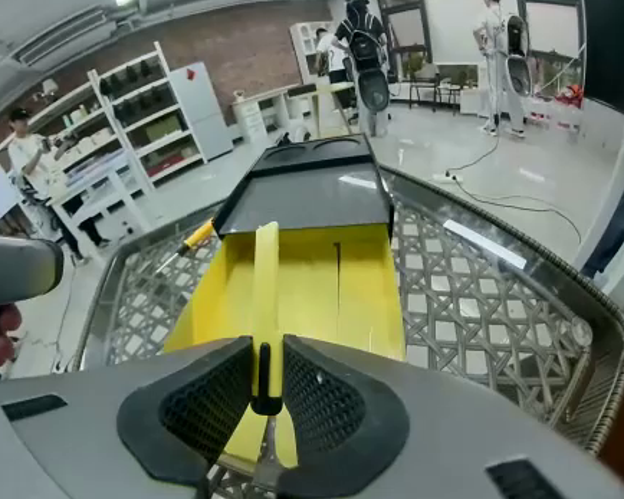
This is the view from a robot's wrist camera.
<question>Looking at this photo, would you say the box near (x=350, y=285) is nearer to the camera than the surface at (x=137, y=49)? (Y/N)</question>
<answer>Y</answer>
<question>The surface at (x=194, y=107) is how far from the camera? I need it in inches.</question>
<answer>99.2 in</answer>
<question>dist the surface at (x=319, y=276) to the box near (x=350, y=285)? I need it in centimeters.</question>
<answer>3.5 cm</answer>
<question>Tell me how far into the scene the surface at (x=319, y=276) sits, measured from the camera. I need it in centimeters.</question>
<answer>24.6 cm</answer>
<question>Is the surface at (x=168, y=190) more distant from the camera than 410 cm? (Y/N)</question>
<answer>N</answer>
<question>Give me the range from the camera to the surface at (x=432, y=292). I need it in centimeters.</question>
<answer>23.1 cm</answer>
